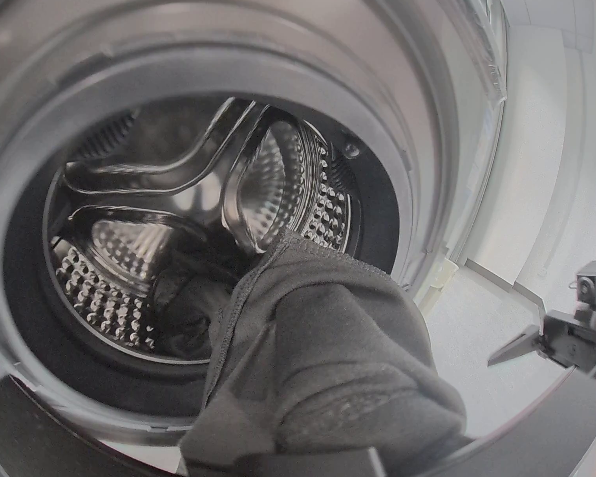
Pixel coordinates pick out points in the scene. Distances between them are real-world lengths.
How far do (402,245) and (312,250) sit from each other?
0.11m

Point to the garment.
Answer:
(327, 354)

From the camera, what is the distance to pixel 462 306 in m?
1.09

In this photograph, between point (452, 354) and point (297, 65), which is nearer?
point (297, 65)

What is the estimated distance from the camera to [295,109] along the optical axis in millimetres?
73

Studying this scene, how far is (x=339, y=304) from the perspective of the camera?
7.4 centimetres

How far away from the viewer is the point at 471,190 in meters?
0.21

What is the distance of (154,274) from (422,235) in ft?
1.50

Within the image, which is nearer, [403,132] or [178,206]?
[403,132]

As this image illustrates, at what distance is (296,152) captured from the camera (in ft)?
1.37

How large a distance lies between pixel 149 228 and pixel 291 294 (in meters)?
0.36

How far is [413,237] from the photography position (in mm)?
180

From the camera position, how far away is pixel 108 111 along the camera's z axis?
0.04 metres

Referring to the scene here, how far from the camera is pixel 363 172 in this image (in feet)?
0.42

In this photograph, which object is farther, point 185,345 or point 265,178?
point 265,178

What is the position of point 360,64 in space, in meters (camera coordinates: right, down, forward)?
(0.031, -0.081, 0.074)

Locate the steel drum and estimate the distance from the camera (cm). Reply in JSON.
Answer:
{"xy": [224, 204], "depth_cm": 36.5}

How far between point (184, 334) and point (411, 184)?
0.30 m

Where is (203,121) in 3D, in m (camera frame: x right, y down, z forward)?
(-0.156, -0.192, 0.282)
